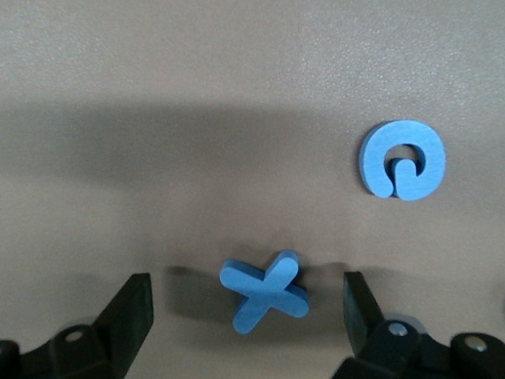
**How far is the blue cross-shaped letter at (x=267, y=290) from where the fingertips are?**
The gap is 0.019 metres.

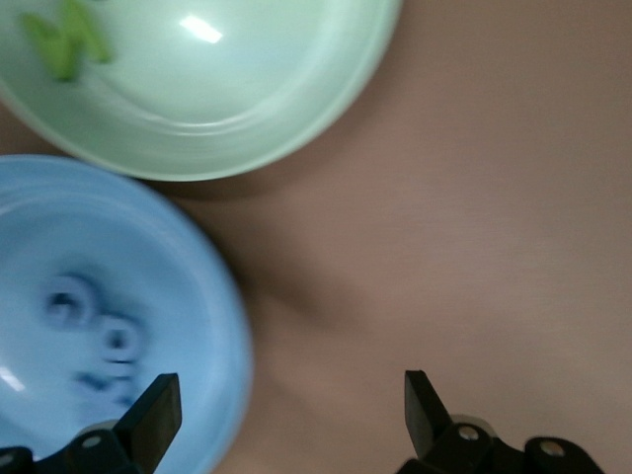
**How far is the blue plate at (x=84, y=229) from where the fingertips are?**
The gap is 0.132 metres.

